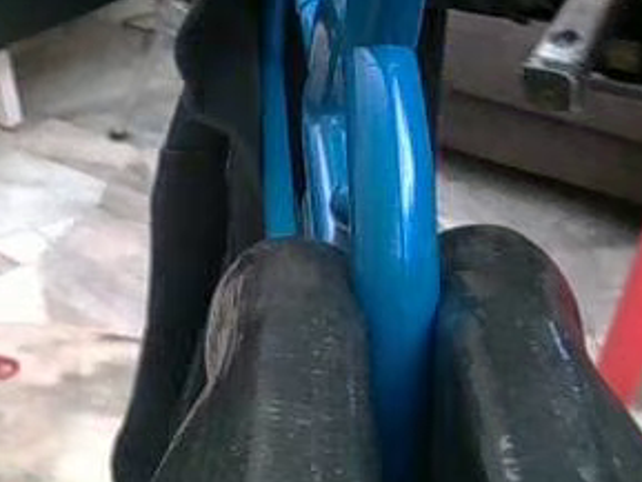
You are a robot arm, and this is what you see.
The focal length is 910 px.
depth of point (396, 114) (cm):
9
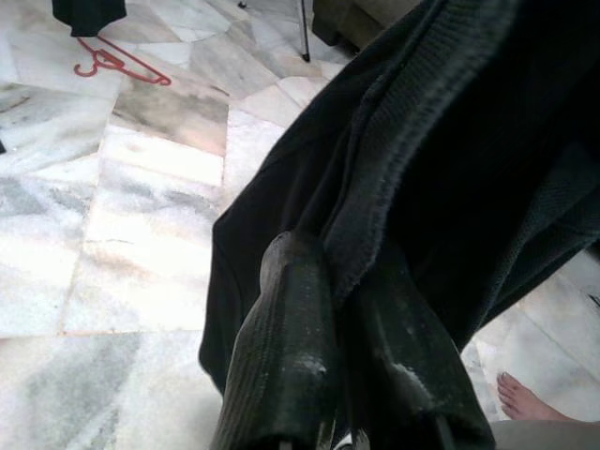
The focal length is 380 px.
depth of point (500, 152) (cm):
8
